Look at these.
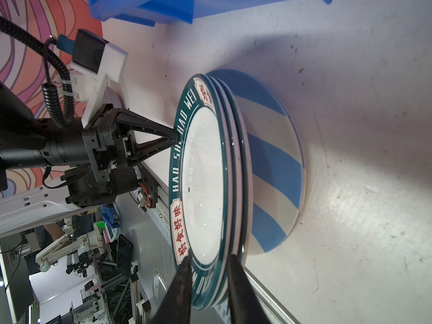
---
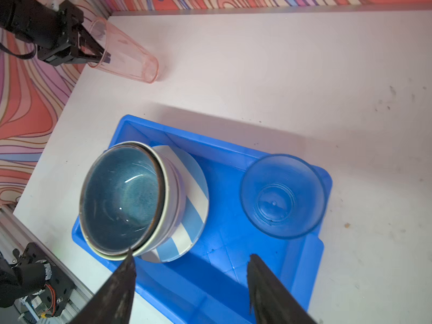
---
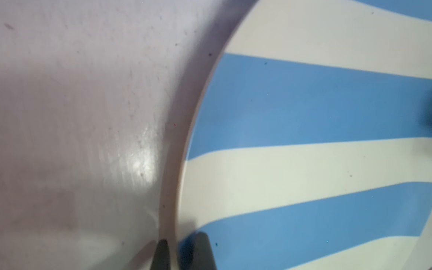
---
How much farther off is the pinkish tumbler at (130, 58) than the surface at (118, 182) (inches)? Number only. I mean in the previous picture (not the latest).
3.5

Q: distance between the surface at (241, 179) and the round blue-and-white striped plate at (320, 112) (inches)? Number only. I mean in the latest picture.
1.8

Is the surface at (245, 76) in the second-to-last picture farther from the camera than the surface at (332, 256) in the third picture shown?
yes

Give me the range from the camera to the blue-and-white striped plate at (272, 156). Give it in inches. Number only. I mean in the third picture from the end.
6.5

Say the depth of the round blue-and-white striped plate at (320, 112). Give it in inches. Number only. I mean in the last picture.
4.8

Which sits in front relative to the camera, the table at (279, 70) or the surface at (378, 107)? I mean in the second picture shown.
surface at (378, 107)

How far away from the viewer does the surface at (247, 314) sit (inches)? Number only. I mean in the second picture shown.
11.8

